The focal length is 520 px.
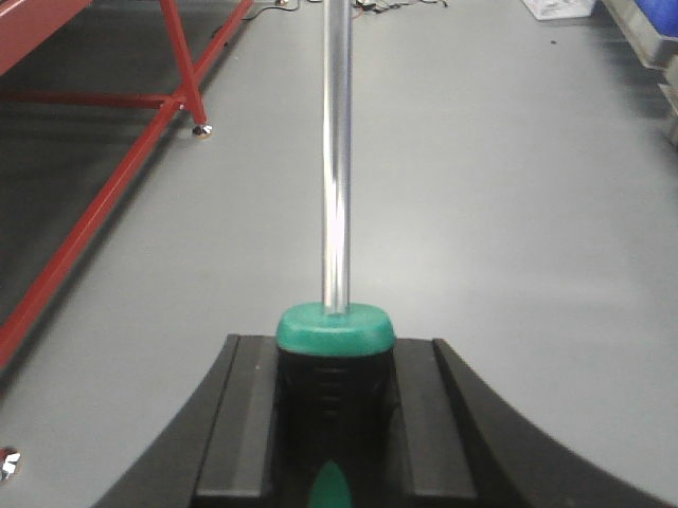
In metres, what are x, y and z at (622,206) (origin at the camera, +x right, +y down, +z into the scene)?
(0.912, -0.095, 1.691)

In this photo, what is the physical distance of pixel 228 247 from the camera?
1643mm

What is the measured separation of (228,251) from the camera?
162.8 centimetres

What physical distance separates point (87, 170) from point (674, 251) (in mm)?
1998

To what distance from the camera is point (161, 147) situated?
2058mm

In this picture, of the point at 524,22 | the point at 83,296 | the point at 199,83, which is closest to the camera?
the point at 83,296

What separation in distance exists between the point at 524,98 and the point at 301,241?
1.191 meters

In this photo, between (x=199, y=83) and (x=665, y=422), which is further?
(x=199, y=83)

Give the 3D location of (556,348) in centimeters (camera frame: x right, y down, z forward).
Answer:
(55.3, 28.5, 133.2)

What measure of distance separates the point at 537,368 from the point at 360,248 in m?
0.601

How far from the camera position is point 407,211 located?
1.722m

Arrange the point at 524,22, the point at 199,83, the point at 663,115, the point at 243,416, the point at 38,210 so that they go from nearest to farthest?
the point at 243,416, the point at 38,210, the point at 663,115, the point at 199,83, the point at 524,22

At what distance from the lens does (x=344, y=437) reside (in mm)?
106

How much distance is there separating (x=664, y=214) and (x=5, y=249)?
2101 millimetres

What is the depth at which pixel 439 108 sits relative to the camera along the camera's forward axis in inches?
84.79

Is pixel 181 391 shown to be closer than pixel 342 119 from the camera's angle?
No

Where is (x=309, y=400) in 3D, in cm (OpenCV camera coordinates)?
(-0.6, 3.3, 10.4)

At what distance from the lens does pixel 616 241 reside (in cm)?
158.5

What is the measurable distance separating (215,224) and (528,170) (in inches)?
43.02

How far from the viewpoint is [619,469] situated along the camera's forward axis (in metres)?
1.117

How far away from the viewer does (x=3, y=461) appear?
1162mm

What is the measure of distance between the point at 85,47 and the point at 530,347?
2677 millimetres

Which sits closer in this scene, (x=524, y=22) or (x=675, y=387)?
(x=675, y=387)
